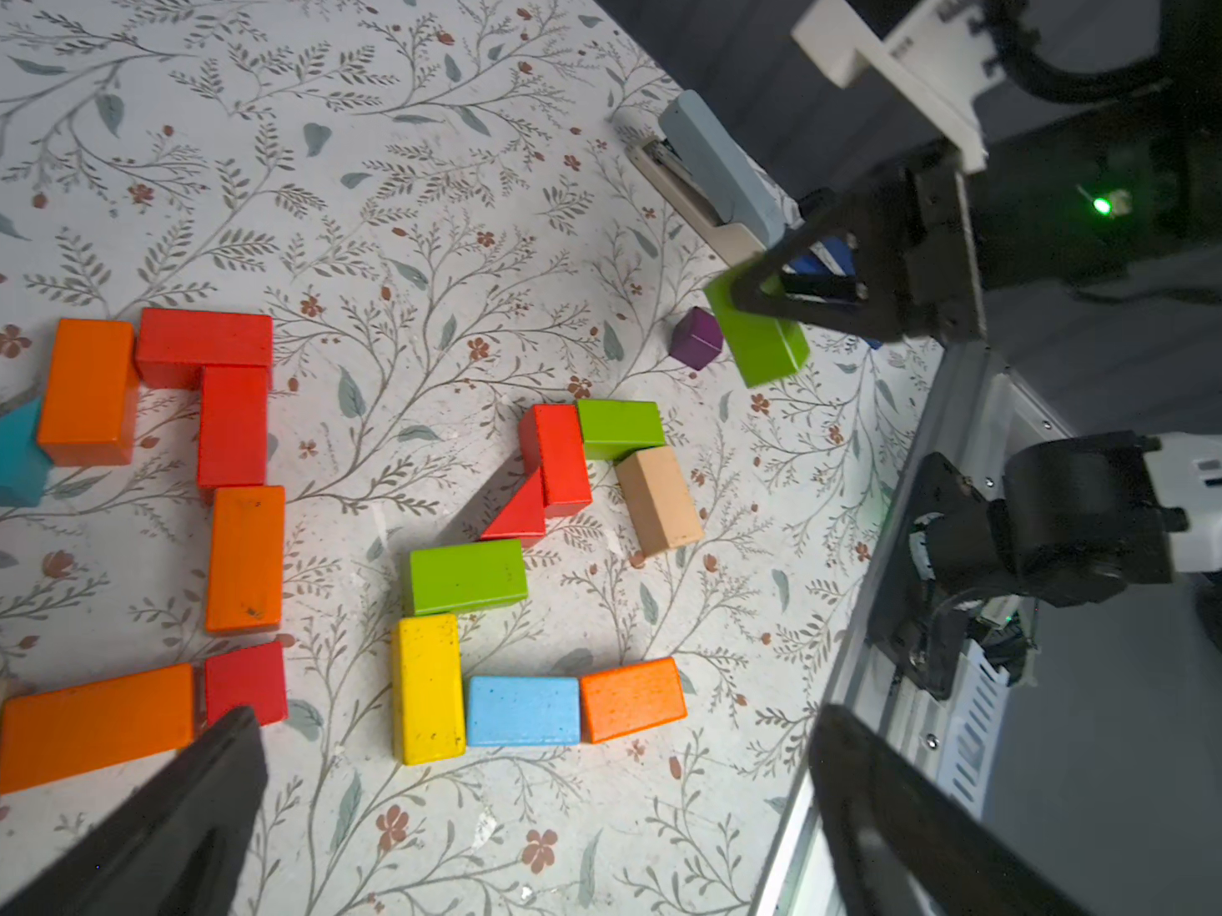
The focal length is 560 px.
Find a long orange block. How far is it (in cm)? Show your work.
Location: (93, 389)
Edges: (83, 466), (95, 320)
Size in pixels = sqrt((95 - 83)**2 + (466 - 320)**2) = 146 px
Actual size ~ 6.4 cm
Distance from the camera = focal length * actual size / size in pixels = 560 * 6.4 / 146 = 24.5 cm
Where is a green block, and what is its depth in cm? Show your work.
Location: (470, 576)
Edges: (411, 585), (525, 570)
Size in pixels = sqrt((525 - 411)**2 + (585 - 570)**2) = 115 px
Actual size ~ 5.9 cm
Distance from the camera = focal length * actual size / size in pixels = 560 * 5.9 / 115 = 28.7 cm
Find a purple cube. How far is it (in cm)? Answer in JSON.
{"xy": [698, 337], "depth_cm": 41.6}
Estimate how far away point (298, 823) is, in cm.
24.4
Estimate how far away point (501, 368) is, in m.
0.376
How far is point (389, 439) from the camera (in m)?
0.329
